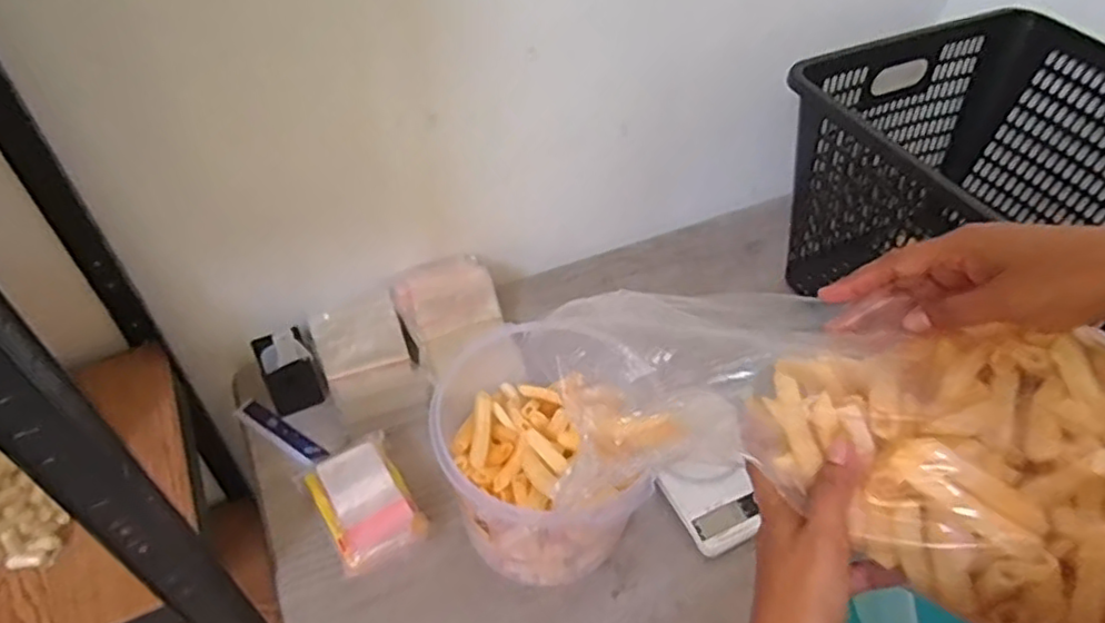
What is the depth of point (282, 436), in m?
0.80
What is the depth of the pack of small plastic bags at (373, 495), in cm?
71.4
